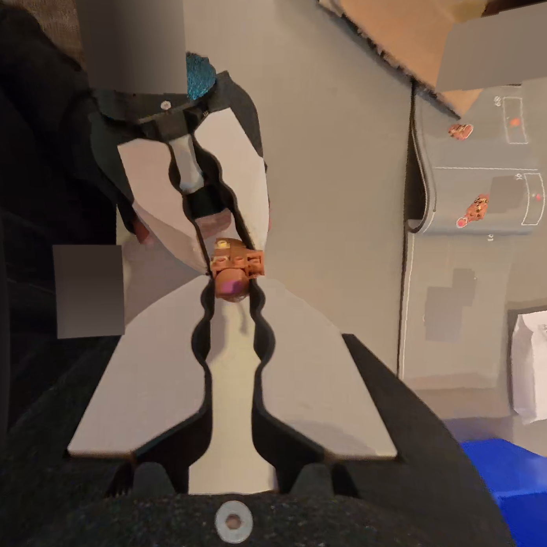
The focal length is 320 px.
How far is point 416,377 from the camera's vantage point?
0.388 m

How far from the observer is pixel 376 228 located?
37.8cm

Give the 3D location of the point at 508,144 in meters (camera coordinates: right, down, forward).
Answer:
(0.243, -0.131, 0.389)

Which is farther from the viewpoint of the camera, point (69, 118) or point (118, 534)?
point (69, 118)

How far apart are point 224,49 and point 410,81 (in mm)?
201

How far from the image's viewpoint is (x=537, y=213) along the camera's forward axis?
371 mm

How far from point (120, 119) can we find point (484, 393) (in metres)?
0.470

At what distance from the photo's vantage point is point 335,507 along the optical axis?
0.163ft

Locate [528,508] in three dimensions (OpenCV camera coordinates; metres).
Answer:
(0.290, 0.276, 0.386)

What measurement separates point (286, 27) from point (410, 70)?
0.134m

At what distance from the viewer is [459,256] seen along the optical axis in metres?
0.394

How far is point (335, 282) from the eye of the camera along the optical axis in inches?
14.51

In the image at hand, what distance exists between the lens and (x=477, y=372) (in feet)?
1.326

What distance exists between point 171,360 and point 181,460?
25 mm

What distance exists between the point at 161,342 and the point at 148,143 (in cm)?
13.3

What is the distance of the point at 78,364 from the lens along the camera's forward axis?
0.075m

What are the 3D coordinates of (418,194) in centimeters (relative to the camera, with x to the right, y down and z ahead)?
(15.5, -8.4, 38.8)

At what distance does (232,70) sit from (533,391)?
0.477m

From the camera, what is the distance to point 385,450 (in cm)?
6.5
